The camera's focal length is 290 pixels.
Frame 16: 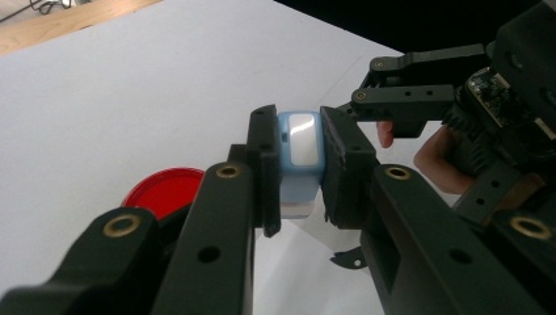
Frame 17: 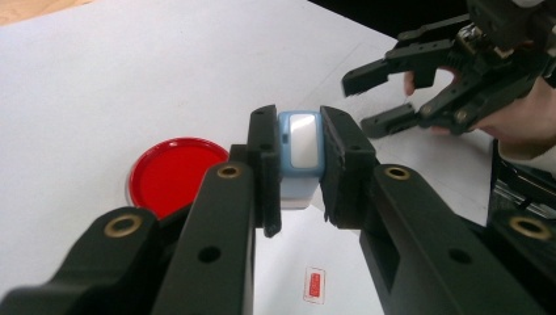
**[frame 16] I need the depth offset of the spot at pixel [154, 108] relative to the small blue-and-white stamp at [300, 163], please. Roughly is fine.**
roughly 18 cm

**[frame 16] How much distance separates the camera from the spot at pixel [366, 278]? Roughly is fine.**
roughly 20 cm

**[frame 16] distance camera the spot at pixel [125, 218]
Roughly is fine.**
roughly 6 cm

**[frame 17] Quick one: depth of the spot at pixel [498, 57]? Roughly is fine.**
roughly 20 cm

